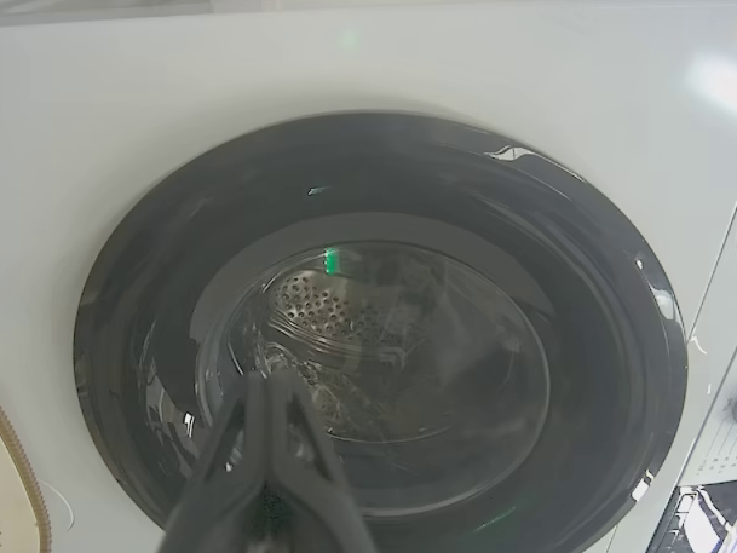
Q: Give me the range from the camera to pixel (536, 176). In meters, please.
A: about 0.399 meters
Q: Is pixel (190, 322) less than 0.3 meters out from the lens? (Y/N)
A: N
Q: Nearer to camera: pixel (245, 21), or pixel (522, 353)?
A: pixel (245, 21)
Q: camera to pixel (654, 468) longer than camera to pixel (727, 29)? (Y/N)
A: Y
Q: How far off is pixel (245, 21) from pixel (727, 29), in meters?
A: about 0.286 meters
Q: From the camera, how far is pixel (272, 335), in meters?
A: about 0.546 meters
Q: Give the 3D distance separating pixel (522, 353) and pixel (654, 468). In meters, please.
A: about 0.135 meters
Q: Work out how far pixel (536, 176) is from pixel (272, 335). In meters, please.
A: about 0.270 meters
